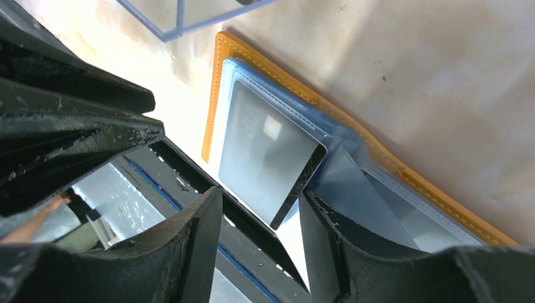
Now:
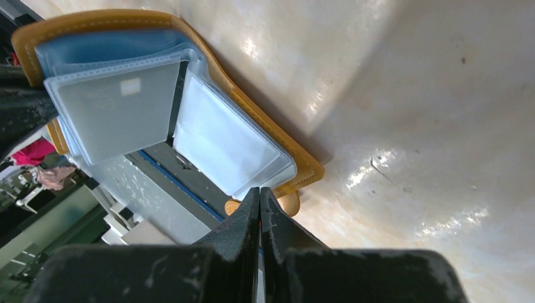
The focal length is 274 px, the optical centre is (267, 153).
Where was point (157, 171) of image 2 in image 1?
[158, 195]
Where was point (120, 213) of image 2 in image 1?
hidden
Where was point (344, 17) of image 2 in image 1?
[303, 49]
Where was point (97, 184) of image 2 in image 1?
[98, 216]
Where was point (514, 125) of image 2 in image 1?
[427, 127]
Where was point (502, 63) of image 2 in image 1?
[408, 79]
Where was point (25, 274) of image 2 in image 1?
out of view
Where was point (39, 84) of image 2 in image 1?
moved
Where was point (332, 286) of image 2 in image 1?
on the gripper
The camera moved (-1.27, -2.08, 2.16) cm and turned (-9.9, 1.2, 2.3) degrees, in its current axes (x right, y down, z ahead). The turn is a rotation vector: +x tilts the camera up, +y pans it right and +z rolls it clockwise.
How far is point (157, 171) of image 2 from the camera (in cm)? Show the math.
In image 1: (158, 195)
Lens distortion: small
With the camera's turn undone = (158, 195) rotated by (9.9, -1.2, -2.3) degrees = (154, 152)
Disparity in y = 152 − 171 = -19 px
Pixels from centre = 152 − 153 = -1 px
Depth = (focal length × move down − pixels from centre × move ahead) ÷ disparity = (274 × (-2.08) − (-1) × 2.16) ÷ (-19) = (-569.92 − (-2.16)) ÷ (-19) = -567.76 ÷ (-19) = 29.9 cm
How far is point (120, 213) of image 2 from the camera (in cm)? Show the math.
In image 1: hidden, so can't triangulate
Depth by eye ≈ 66.6 cm
